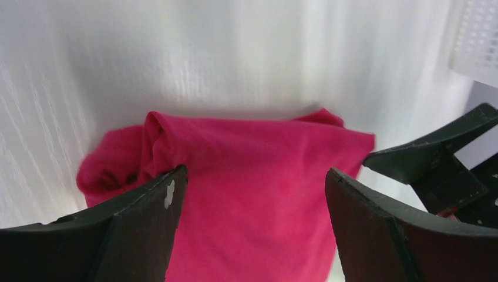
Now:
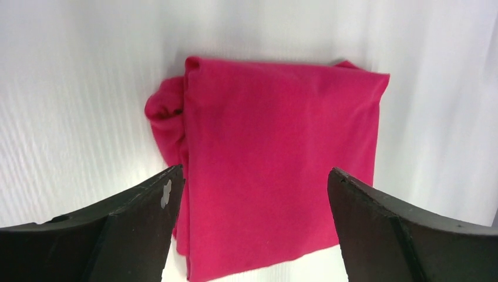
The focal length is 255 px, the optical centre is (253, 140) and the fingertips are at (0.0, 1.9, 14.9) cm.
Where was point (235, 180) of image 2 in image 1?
[199, 259]
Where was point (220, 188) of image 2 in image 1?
[182, 268]
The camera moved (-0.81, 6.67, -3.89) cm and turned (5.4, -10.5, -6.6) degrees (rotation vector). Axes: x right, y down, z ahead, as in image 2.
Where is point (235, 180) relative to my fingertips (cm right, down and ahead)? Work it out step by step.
Match in image 1: (199, 259)
Lens distortion: small
Corrected for the turn = (199, 259) rotated by (-5.4, 10.5, 6.6) degrees = (230, 281)
Disparity in y = 281 − 180 = 101 px
Pixels from centre = 281 − 140 = 141 px
Depth = (focal length × move down − pixels from centre × move ahead) / disparity = (255 × 6.67 − 141 × (-3.89)) / 101 = (1700.85 − (-548.49)) / 101 = 2249.34 / 101 = 22.3 cm
Right of the camera = (x − centre x) × depth / focal length = (235 − 253) × 22.3 / 255 = -1.6 cm
Down from the camera = (y − centre y) × depth / focal length = (180 − 140) × 22.3 / 255 = 3.5 cm
Offset = (right, down, depth) − fingertips = (-1.6, 3.5, 22.3) − (0.0, 1.9, 14.9) = (-1.6, 1.6, 7.4) cm
Is that point where the fingertips would close? no
